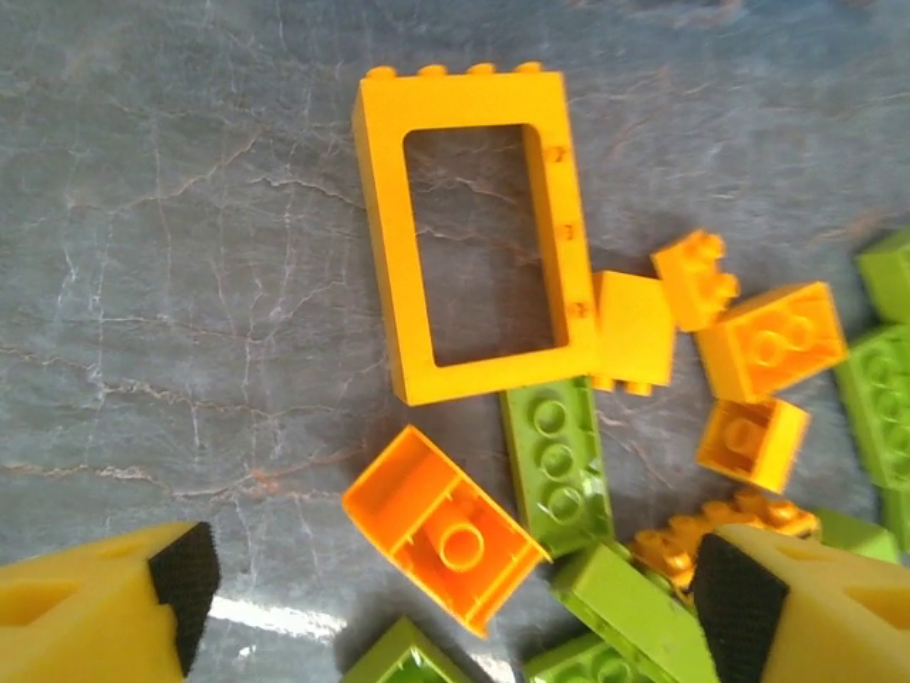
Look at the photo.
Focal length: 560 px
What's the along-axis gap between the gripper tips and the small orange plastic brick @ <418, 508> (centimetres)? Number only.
5.2

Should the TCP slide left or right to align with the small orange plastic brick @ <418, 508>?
left

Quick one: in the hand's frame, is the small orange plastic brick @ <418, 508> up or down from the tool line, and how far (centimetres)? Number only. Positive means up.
-3.9

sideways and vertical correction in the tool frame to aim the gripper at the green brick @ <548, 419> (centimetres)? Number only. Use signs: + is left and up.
[-3.3, -4.0]

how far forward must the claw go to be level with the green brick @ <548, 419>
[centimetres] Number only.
9.9

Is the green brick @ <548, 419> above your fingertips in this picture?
yes

